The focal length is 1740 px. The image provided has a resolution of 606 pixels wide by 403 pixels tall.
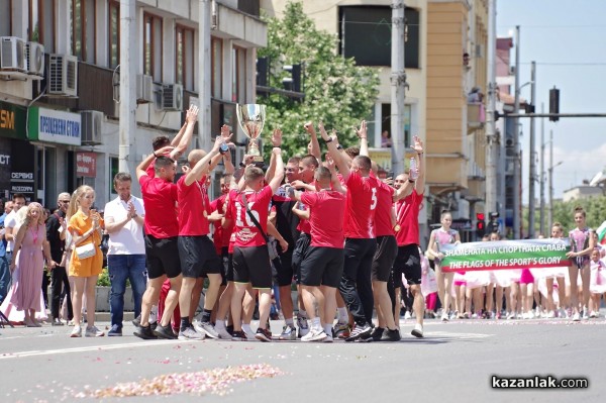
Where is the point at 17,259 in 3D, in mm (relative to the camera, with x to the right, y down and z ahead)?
(-3973, 802, 24250)

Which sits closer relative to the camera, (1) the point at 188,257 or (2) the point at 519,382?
(2) the point at 519,382

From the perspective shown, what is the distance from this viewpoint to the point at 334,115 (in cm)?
5256

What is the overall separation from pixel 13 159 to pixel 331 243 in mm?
15418

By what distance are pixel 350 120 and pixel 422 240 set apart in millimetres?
11382

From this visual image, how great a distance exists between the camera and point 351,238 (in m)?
18.8

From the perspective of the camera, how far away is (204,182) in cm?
1823

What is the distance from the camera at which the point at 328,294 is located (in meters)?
18.7

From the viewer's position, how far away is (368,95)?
5394 cm

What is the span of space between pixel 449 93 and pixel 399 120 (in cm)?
2527

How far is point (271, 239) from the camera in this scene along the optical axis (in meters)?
18.9

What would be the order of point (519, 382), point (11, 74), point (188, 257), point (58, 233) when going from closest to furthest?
point (519, 382) < point (188, 257) < point (58, 233) < point (11, 74)

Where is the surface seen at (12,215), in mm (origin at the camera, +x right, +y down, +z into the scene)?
(-4106, 200, 24625)

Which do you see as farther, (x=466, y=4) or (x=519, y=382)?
(x=466, y=4)

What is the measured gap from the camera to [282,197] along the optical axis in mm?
19266

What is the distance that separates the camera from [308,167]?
752 inches

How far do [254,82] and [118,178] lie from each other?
100 feet

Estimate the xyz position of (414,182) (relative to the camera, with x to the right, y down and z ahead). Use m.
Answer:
(1.25, -0.21, 19.44)

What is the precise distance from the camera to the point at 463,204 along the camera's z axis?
78.2m

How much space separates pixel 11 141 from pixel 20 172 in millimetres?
634

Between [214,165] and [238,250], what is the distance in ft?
3.07

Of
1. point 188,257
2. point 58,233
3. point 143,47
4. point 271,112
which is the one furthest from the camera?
point 271,112
